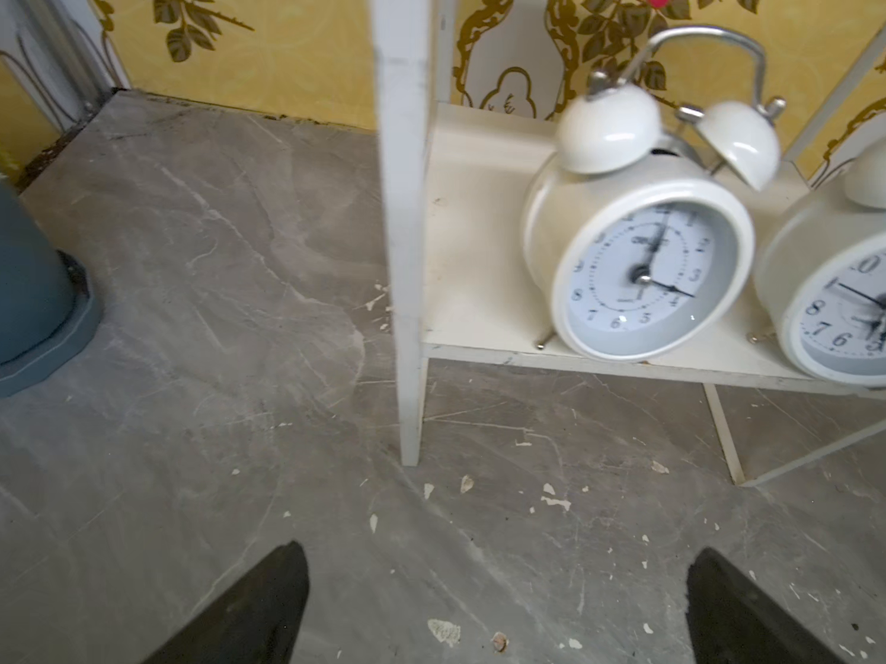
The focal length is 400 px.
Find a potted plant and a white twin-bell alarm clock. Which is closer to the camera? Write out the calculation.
Potted plant: pixel (16, 336), depth ≈ 28.9 cm
White twin-bell alarm clock: pixel (636, 233), depth ≈ 14.3 cm
Comparison: 14.3 < 28.9
Answer: white twin-bell alarm clock
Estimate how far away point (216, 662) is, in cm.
6.6
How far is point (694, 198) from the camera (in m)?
0.125
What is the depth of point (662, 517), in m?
0.320
